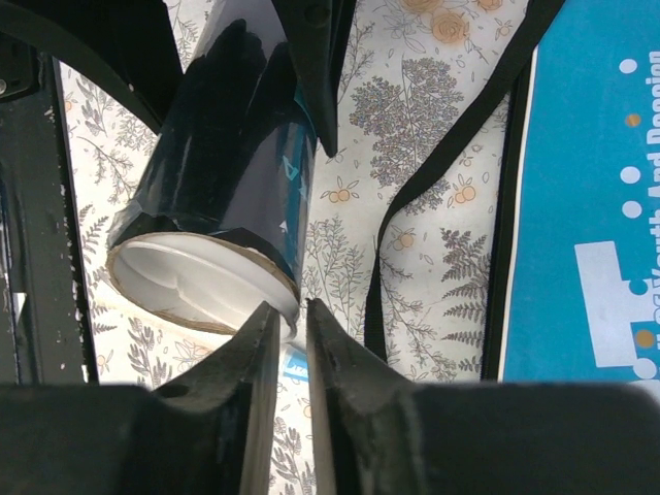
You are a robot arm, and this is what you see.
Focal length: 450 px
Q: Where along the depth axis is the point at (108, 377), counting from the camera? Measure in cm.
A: 35.2cm
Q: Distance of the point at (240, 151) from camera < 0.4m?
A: yes
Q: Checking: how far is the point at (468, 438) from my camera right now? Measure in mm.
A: 32mm
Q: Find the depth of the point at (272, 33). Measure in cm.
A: 19.3cm
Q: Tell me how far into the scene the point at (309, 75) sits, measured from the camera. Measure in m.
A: 0.166m
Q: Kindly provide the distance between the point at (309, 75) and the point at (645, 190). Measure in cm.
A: 27.1cm
